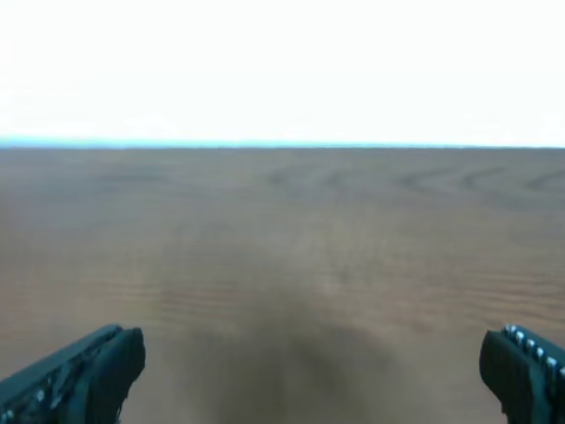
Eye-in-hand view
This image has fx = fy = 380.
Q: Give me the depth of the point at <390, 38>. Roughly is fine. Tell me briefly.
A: Along the camera's viewing axis, the point at <390, 38> is 53 centimetres out.
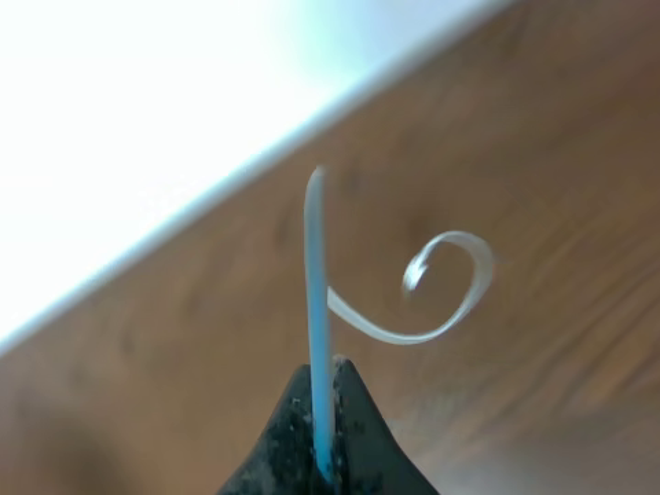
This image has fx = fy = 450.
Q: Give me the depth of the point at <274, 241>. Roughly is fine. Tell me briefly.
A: Along the camera's viewing axis, the point at <274, 241> is 47 centimetres out.
